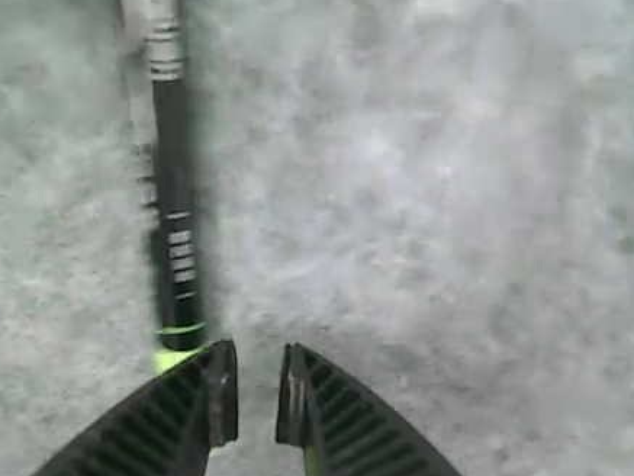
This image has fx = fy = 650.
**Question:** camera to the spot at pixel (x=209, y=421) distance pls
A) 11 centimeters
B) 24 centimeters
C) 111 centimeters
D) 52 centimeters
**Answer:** A) 11 centimeters

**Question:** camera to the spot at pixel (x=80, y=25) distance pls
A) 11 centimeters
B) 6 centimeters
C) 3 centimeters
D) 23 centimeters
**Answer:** A) 11 centimeters

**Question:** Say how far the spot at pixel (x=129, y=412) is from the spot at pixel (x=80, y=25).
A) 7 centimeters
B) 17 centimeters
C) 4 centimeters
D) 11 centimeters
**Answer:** A) 7 centimeters

